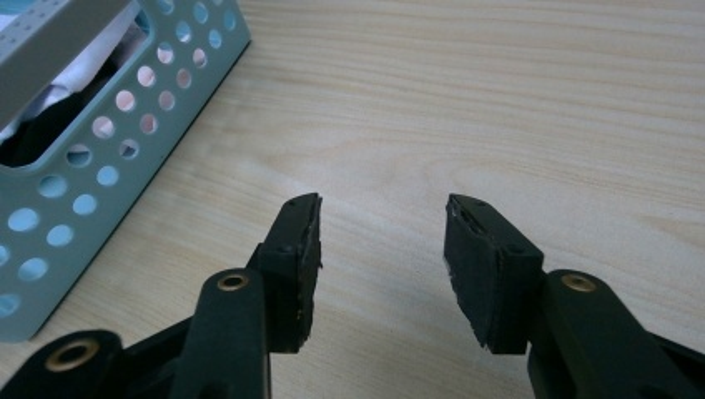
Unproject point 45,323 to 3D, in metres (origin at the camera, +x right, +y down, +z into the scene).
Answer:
(-0.132, 0.054, 0.155)

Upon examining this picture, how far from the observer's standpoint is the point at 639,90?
158 mm

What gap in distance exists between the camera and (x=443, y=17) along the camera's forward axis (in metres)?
0.20

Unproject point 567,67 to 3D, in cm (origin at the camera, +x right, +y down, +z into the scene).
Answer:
(10.3, -6.3, 17.0)

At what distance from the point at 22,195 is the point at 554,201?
0.20m

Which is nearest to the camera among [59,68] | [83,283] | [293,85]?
[59,68]

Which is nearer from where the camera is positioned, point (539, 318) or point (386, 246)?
point (539, 318)

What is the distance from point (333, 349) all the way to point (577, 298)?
3.51 inches

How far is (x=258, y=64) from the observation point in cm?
21.2

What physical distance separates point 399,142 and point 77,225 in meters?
0.14

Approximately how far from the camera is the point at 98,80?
0.639 ft

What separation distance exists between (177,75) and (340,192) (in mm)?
100

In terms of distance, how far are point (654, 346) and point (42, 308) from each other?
19.8 cm

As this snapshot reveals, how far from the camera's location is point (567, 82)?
0.545 feet

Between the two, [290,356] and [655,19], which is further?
[655,19]

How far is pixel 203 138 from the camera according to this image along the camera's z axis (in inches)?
7.49

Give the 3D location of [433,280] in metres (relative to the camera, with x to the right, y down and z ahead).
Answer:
(0.030, 0.030, 0.135)

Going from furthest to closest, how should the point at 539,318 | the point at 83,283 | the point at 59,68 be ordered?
the point at 83,283 → the point at 59,68 → the point at 539,318

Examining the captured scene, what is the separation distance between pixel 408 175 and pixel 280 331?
0.10 metres

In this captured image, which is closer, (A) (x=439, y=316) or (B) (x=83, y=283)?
(A) (x=439, y=316)

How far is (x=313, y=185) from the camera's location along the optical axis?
165mm

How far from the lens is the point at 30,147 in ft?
0.60

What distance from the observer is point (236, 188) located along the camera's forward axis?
171mm
